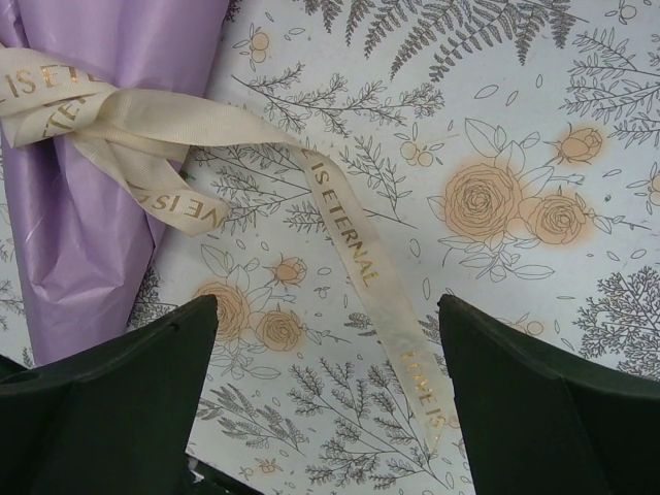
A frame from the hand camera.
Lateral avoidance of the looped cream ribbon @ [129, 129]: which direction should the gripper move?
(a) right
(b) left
a
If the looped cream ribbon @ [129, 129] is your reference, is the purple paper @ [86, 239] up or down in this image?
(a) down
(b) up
a
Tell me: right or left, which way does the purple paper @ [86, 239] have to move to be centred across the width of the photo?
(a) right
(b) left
a
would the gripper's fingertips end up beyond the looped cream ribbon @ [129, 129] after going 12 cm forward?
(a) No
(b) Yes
b
